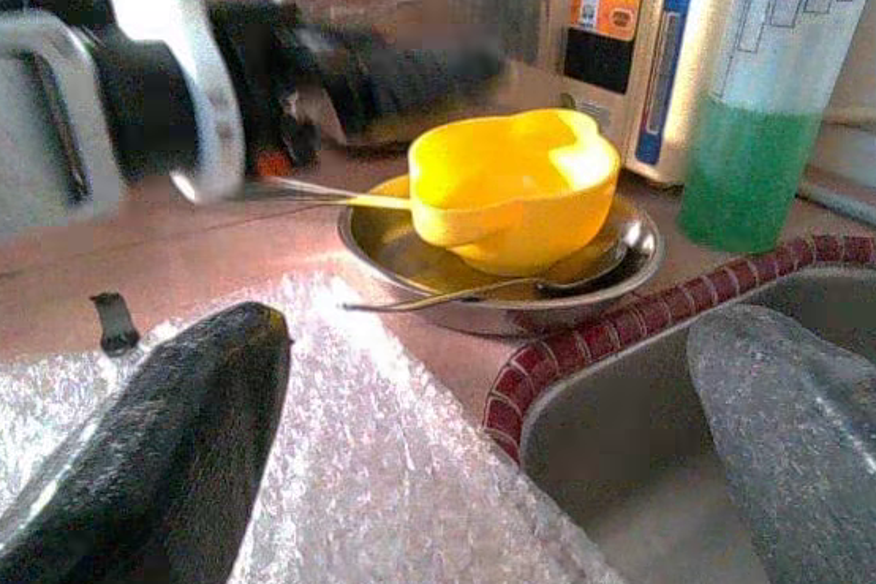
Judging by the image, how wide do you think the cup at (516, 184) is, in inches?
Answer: roughly 3.9 in
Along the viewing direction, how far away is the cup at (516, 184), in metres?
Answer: 0.372 m.
